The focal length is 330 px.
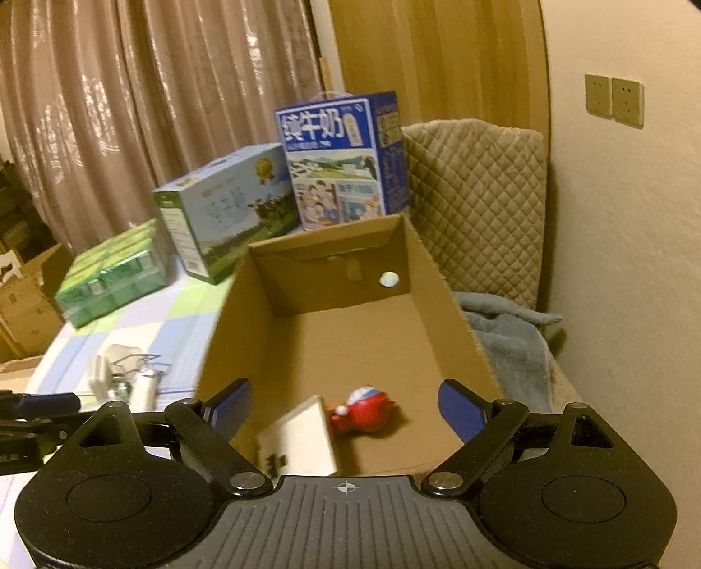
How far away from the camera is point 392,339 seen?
0.428 meters

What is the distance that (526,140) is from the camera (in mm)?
639

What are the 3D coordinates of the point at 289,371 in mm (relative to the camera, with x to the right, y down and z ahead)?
(-76, 108, 409)

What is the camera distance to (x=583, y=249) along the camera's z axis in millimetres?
675

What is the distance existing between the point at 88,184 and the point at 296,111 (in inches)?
60.06

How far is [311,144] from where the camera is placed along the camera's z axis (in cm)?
59.8

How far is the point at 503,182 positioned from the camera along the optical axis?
682 mm

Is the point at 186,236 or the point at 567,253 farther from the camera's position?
the point at 567,253

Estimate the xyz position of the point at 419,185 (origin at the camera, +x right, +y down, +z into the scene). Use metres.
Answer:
(0.145, -0.209, 0.681)

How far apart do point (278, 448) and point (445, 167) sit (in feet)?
2.009

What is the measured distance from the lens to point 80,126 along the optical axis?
3.881ft

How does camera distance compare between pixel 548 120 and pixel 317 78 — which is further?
pixel 317 78

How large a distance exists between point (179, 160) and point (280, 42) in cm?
72.0

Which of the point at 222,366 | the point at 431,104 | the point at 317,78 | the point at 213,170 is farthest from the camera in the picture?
the point at 317,78

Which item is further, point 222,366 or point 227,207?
point 227,207

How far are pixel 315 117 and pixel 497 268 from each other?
1.779 ft

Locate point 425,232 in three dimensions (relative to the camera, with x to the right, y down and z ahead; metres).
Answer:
(0.163, -0.115, 0.724)

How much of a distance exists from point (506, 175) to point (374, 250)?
437mm

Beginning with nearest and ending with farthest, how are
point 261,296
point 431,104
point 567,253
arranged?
point 261,296 < point 431,104 < point 567,253

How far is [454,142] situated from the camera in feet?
2.126

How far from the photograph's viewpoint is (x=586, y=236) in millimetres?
652

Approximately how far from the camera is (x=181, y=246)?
616 mm

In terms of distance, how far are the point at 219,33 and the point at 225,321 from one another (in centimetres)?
146.2
